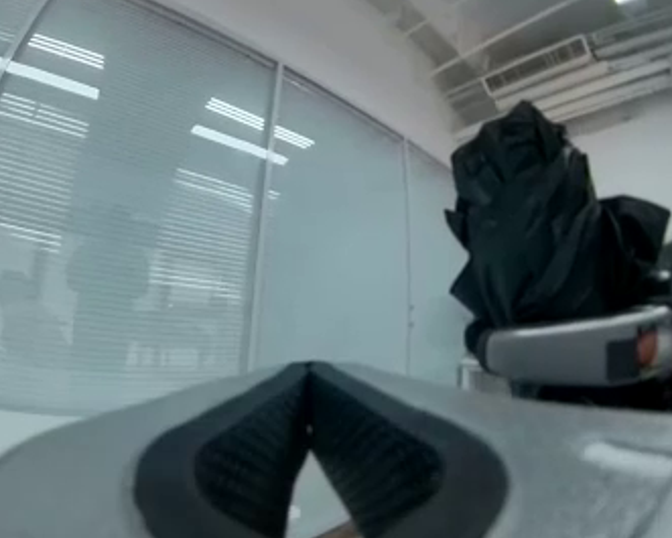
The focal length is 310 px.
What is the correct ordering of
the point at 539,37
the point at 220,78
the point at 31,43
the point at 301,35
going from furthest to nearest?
the point at 539,37
the point at 301,35
the point at 220,78
the point at 31,43

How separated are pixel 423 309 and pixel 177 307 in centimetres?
190.8

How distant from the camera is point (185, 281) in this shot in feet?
3.918

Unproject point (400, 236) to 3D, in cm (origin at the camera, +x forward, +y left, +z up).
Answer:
(232.7, -49.6, 23.9)

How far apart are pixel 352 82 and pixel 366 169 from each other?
695 millimetres

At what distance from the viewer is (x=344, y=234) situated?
6.212ft

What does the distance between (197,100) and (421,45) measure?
2803mm

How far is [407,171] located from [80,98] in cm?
229.9

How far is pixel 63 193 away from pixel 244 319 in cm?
93.5

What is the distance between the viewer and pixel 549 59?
2540 mm

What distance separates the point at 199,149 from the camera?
123.1 cm

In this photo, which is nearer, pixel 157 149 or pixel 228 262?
pixel 157 149

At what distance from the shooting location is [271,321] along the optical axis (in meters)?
1.503

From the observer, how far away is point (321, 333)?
1735 mm

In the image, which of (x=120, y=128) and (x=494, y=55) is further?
(x=494, y=55)

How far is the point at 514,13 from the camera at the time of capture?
222.7 cm

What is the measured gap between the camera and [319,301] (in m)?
1.732

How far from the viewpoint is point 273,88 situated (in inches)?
60.27

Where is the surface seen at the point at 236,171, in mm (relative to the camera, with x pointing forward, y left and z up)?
(1369, 477, 467)

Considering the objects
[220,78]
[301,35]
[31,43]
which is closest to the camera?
[31,43]

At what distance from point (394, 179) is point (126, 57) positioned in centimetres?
196.0

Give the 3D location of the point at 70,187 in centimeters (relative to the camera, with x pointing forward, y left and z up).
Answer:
(85.0, 97.8, 27.0)

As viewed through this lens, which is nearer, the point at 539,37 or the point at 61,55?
the point at 61,55
